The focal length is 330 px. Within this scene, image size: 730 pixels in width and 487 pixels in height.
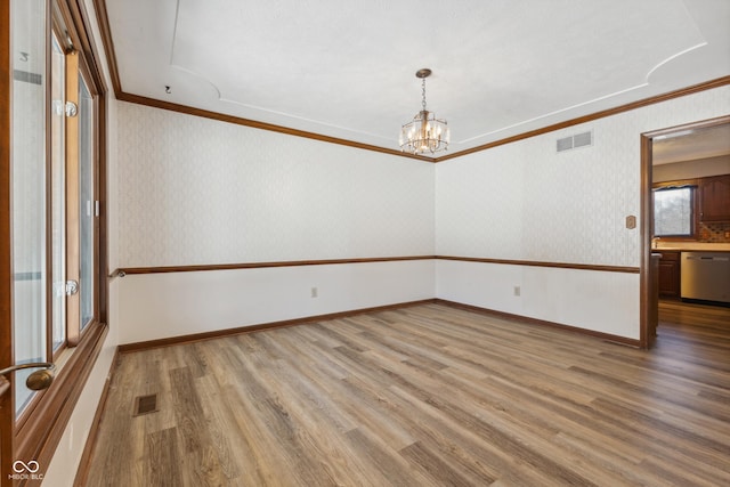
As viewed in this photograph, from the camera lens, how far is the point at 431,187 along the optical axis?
5.77m

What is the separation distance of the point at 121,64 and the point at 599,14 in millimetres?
3597

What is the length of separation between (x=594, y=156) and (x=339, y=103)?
2.99 metres

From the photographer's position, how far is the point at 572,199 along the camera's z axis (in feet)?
13.1

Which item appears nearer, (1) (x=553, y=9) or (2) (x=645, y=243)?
(1) (x=553, y=9)

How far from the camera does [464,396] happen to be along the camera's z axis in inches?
93.5

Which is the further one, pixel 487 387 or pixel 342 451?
pixel 487 387

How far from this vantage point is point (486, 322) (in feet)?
14.5

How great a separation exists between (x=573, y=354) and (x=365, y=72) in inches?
130

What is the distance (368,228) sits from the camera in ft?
16.4

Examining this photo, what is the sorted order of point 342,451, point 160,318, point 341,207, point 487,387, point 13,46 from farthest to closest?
point 341,207 → point 160,318 → point 487,387 → point 342,451 → point 13,46

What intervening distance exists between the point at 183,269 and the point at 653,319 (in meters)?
5.15

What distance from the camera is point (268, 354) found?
3225 millimetres

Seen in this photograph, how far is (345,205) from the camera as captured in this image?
4.74 metres

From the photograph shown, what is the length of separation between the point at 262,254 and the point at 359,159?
202 centimetres

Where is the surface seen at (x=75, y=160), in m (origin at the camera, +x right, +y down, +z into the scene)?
(-1.60, -0.46, 1.80)

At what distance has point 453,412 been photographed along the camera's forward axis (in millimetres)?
2162

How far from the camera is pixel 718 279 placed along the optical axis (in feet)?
17.4

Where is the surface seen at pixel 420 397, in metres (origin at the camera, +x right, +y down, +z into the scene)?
(0.40, 1.11, 2.36)

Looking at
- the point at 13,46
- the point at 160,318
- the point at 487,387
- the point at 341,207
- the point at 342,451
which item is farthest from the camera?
the point at 341,207

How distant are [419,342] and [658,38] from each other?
10.6 feet

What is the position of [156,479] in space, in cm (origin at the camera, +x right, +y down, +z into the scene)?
(-100, 113, 157)

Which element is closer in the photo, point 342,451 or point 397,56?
point 342,451
